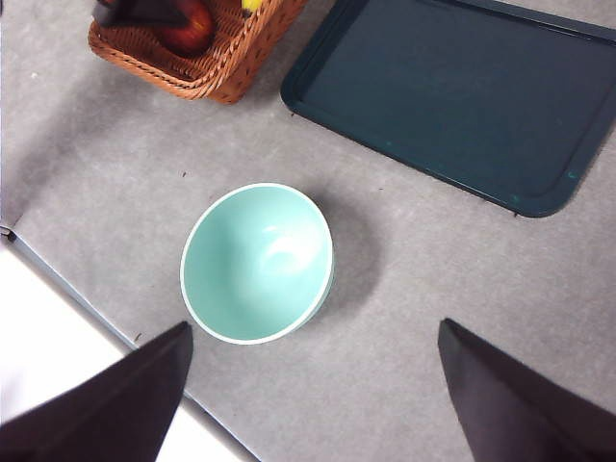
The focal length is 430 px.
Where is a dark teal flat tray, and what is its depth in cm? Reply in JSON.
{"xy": [461, 97], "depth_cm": 36.0}
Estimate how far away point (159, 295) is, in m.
0.393
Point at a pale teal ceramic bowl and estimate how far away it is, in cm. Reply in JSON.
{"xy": [258, 262], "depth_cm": 36.4}
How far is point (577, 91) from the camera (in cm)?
33.2
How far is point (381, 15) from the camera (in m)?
0.411
